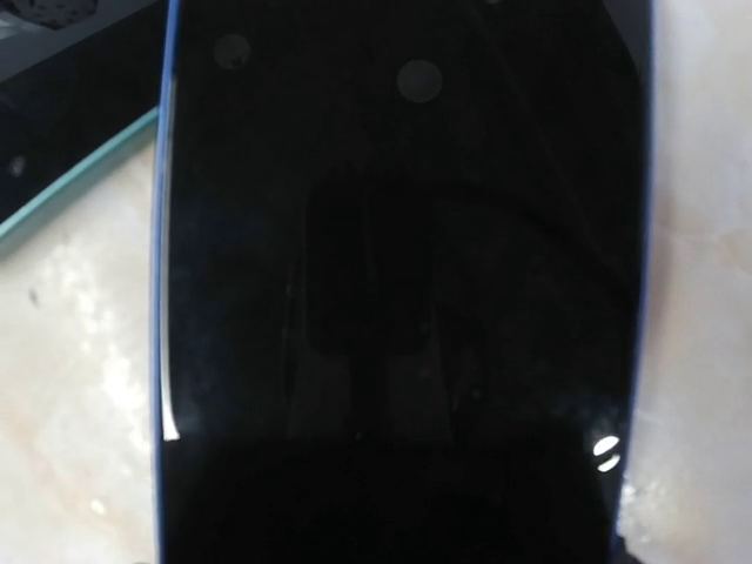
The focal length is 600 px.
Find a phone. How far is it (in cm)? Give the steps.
Location: (401, 226)
Edges: (153, 281), (643, 281)
Span in the image = 643 - 153 = 490 px
True span ≈ 7.2 cm
Depth = focal length × true span / span in the image = 600 × 7.2 / 490 = 8.8 cm
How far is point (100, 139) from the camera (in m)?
0.086
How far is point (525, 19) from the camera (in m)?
0.082
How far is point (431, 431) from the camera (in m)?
0.084
